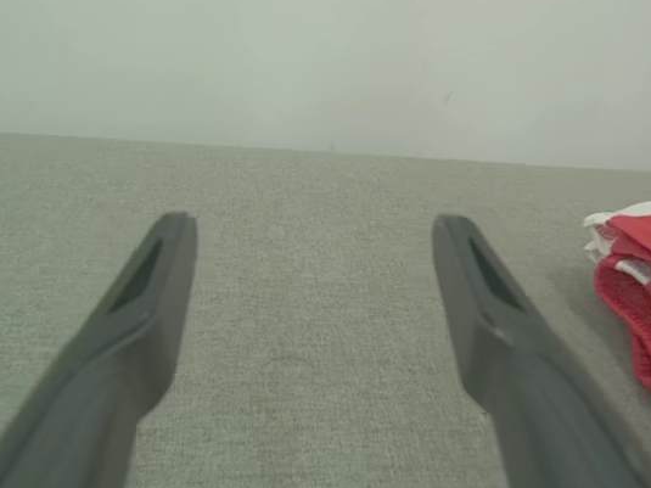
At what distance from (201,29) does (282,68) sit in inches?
3.69

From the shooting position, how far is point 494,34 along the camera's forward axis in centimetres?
63.8

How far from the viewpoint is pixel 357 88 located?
645mm

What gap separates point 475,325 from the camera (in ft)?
0.29

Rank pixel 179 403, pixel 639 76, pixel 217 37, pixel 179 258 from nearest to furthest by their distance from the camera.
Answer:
1. pixel 179 258
2. pixel 179 403
3. pixel 217 37
4. pixel 639 76

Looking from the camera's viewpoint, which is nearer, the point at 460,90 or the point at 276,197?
the point at 276,197

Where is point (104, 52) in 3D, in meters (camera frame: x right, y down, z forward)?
(-0.227, -0.197, 0.584)

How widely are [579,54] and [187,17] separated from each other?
0.43 meters

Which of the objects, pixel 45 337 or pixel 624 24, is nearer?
pixel 45 337

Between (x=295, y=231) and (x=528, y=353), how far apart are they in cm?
27.9

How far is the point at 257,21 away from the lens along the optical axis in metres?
0.59

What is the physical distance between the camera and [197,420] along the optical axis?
0.24m

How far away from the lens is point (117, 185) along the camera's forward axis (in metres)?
0.38

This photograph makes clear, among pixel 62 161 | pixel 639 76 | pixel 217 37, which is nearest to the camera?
pixel 62 161

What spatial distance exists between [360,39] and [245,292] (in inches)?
15.96

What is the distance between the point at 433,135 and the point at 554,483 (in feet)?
2.12

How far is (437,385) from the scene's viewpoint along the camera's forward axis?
0.879ft

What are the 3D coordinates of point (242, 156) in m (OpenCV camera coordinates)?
(-0.063, -0.067, 0.443)

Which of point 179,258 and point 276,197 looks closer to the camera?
point 179,258

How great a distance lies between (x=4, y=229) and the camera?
0.33 metres

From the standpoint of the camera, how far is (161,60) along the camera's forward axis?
0.60 metres

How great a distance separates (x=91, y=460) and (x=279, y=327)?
21.8 cm

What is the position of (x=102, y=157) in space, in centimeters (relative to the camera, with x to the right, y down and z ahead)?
(-16.0, -6.2, 41.4)
